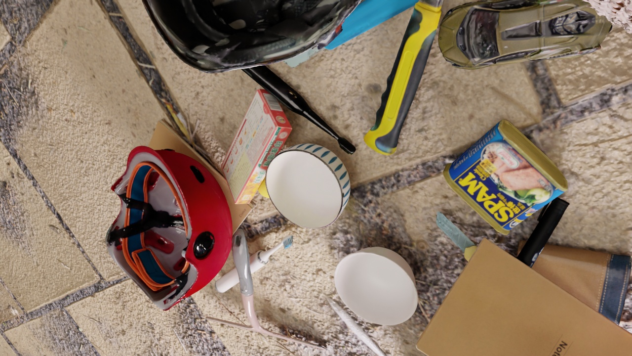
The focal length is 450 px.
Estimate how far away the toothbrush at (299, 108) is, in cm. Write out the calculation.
Opposite edges: (252, 67), (355, 151)
True span across the line of sight ~ 17.7 cm
Span in the image = sqrt((355 - 252)**2 + (151 - 67)**2) = 133 px
Depth = focal length * true span / span in the image = 450 * 17.7 / 133 = 59.9 cm
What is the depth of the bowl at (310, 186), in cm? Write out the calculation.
Opposite edges: (259, 188), (350, 188)
True span across the line of sight ~ 12.4 cm
Span in the image = 350 - 259 = 91 px
Depth = focal length * true span / span in the image = 450 * 12.4 / 91 = 61.3 cm
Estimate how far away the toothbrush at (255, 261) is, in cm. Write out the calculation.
Opposite edges: (216, 290), (292, 236)
True span across the line of sight ~ 15.8 cm
Span in the image = sqrt((292 - 216)**2 + (290 - 236)**2) = 93 px
Depth = focal length * true span / span in the image = 450 * 15.8 / 93 = 76.5 cm
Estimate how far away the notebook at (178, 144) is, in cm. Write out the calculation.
Opposite edges: (154, 130), (244, 221)
True span across the line of sight ~ 21.9 cm
Span in the image = sqrt((244 - 154)**2 + (221 - 130)**2) = 128 px
Depth = focal length * true span / span in the image = 450 * 21.9 / 128 = 77.0 cm
